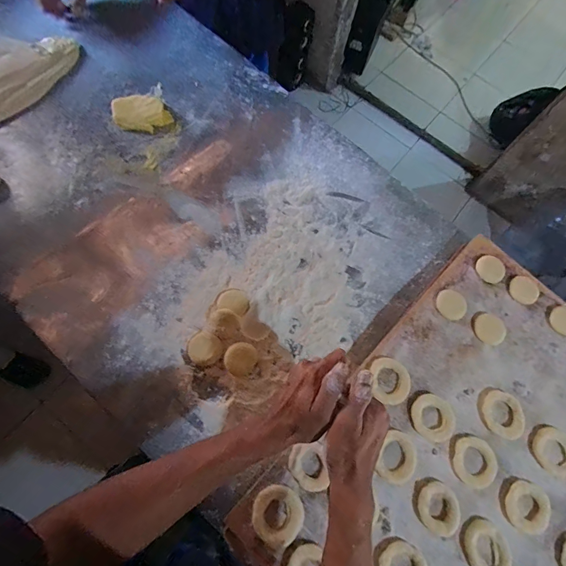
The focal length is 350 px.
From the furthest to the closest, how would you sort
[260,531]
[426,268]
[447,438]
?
[426,268], [447,438], [260,531]

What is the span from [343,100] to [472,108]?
0.778m

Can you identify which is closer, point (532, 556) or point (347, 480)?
point (347, 480)

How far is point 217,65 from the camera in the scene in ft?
2.409

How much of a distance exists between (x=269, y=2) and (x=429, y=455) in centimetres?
109.4

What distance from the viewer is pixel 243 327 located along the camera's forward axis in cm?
54.5

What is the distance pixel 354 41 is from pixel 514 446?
83.69 inches

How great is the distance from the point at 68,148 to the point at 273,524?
2.286 feet

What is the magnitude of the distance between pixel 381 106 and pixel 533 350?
6.089 ft

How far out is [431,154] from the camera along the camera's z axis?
6.240ft

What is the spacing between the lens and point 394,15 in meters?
2.158

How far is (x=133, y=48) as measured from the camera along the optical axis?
29.79 inches

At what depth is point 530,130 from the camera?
1.512 meters

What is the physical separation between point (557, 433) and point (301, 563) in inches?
15.82

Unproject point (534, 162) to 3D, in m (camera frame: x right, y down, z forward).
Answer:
(1.096, -0.524, 1.535)

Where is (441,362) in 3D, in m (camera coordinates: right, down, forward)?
(0.243, 0.122, 0.541)

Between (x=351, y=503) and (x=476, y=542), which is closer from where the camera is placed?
(x=351, y=503)

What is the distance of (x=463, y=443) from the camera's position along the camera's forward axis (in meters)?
0.494

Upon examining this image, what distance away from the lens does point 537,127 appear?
148.7 cm

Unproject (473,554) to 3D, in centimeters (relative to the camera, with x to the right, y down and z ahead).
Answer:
(24.3, 34.6, 44.9)

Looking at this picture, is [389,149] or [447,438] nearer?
[447,438]

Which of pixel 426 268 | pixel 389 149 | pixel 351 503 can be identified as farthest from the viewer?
pixel 389 149

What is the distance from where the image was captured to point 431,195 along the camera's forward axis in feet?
5.610
